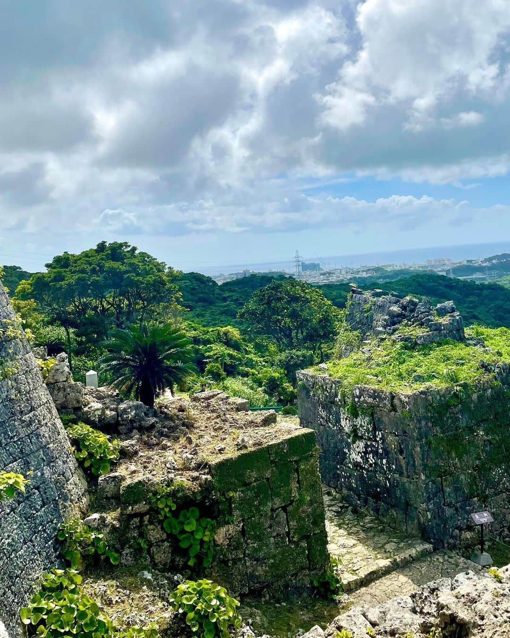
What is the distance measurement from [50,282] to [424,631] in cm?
2964

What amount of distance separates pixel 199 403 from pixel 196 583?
14.5 feet

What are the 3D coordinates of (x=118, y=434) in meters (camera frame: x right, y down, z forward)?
(-2.10, 1.78, 8.54)

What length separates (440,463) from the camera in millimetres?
9953

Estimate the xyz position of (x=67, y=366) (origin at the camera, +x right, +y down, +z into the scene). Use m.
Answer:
(-2.75, 0.70, 8.13)

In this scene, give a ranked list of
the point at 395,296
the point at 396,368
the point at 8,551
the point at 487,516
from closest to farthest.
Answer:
the point at 8,551, the point at 487,516, the point at 396,368, the point at 395,296

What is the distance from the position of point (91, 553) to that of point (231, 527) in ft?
6.06

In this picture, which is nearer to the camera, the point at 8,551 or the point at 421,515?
the point at 8,551

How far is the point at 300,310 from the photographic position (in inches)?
1304

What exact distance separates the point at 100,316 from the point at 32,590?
25.9 m

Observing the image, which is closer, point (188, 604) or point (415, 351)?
point (188, 604)

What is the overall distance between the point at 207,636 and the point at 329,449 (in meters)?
6.63

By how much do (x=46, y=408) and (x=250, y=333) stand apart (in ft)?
93.5

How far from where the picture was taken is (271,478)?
25.2ft

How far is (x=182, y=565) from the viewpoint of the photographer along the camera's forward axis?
277 inches

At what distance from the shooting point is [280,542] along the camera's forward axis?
7.77 metres

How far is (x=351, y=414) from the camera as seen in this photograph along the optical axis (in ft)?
36.3

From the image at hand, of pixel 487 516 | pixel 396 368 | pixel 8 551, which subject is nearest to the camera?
pixel 8 551

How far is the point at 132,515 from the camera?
6879 mm

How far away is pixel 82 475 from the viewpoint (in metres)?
7.28

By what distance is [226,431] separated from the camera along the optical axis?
8.73 m

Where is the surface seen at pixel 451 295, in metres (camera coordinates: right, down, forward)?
(17.90, -2.13, 50.31)

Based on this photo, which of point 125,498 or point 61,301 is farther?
point 61,301
